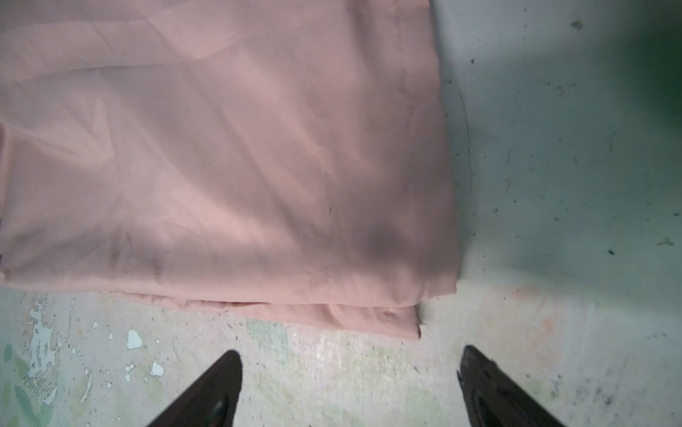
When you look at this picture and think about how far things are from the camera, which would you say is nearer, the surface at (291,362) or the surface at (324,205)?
The surface at (324,205).
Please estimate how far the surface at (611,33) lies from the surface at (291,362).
0.250 m.
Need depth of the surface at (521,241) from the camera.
0.128 m.
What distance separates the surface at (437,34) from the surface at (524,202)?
0.098 m.
